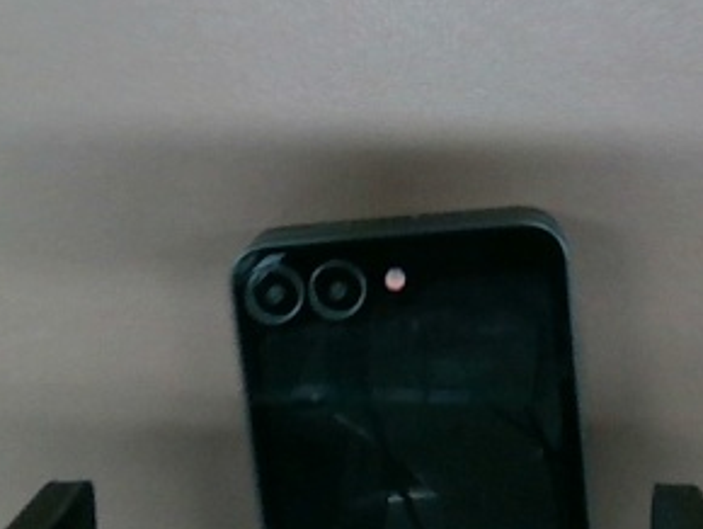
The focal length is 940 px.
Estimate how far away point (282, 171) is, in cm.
20.2
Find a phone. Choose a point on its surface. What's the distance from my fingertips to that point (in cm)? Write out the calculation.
Where the fingertips would meet: pixel (375, 506), depth ≈ 16.4 cm
Phone: pixel (408, 357), depth ≈ 18.9 cm
Ahead = object depth − fingertip depth = 18.9 − 16.4 = 2.5 cm
Right of the fingertips ≈ 0.5 cm
Down from the fingertips ≈ -2.1 cm
Total distance = √(ahead² + right² + down²) = √(2.5² + 0.5² + (-2.1)²) = 3.3 cm
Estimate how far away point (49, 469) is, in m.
0.216
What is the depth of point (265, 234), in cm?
20.0
